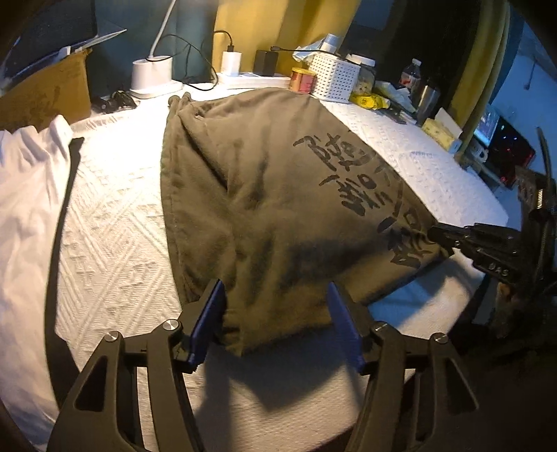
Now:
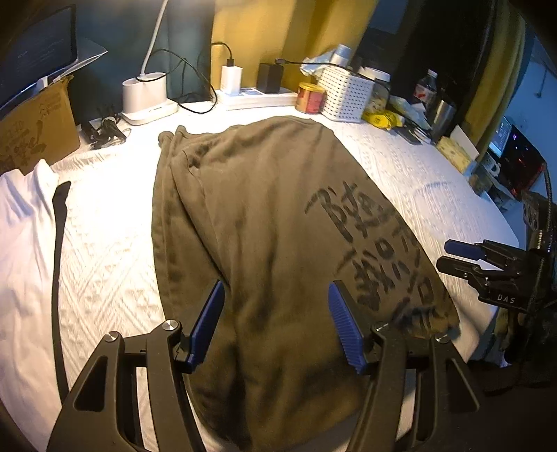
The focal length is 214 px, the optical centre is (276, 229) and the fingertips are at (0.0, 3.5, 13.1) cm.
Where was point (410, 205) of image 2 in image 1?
[396, 163]
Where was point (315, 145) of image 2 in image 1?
[304, 108]
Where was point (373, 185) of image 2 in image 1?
[356, 138]
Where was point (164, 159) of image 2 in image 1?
[173, 113]
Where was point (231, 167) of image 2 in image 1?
[231, 118]
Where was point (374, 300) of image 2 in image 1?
[358, 208]
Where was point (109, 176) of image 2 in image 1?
[122, 130]
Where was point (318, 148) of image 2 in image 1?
[307, 110]
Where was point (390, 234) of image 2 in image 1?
[372, 171]
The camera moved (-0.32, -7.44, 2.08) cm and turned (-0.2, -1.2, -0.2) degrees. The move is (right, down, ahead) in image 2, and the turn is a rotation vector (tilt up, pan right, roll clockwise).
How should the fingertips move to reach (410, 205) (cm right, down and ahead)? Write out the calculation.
Same point in image 1: (396, 163)
Lens distortion: too large to triangulate
Estimated depth ≈ 27.5 cm
Right of the camera ≈ 20.1 cm
Down from the camera ≈ -3.6 cm
From the fingertips = (right, down, depth) - fingertips = (20.1, -3.6, 27.5) - (0.0, 3.5, 13.1) = (20.1, -7.1, 14.4) cm
Between the fingers? no
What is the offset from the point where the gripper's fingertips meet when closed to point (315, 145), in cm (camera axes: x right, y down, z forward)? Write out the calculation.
Same point in image 1: (304, 108)
Lens distortion: too large to triangulate
Estimated depth ≈ 26.8 cm
Right of the camera ≈ 5.2 cm
Down from the camera ≈ -11.2 cm
From the fingertips = (right, down, depth) - fingertips = (5.2, -11.2, 26.8) - (0.0, 3.5, 13.1) = (5.2, -14.7, 13.7) cm
Between the fingers? no
